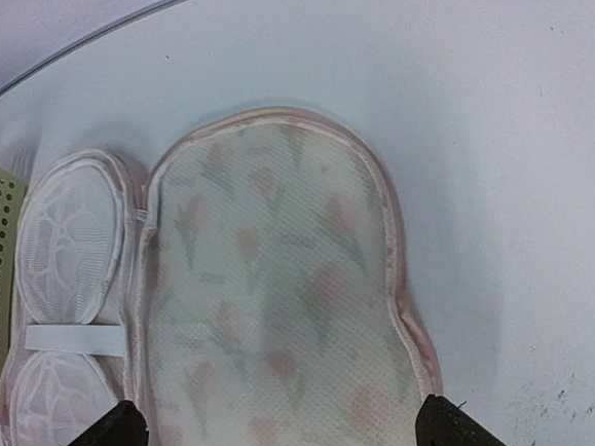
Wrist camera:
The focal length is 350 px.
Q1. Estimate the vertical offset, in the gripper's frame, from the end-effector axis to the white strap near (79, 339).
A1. 8.2 centimetres down

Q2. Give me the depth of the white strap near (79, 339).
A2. 23.7 centimetres

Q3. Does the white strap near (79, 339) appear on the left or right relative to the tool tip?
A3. Left

